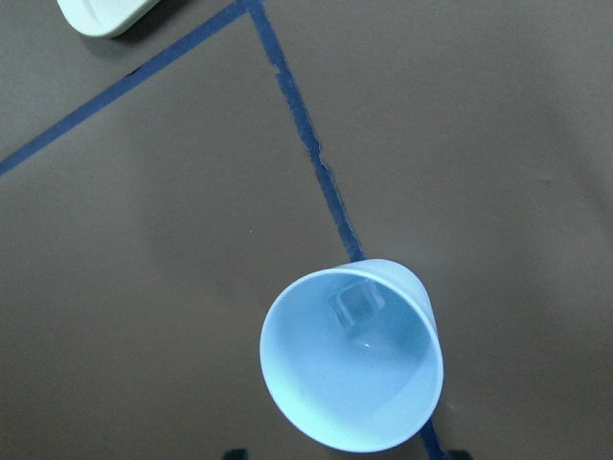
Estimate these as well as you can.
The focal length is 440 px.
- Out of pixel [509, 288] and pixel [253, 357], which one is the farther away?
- pixel [253, 357]
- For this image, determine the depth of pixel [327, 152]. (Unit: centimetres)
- about 25.9 centimeters
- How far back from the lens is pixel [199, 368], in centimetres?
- about 30.7 centimeters
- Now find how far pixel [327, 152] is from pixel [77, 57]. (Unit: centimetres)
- about 19.7 centimeters
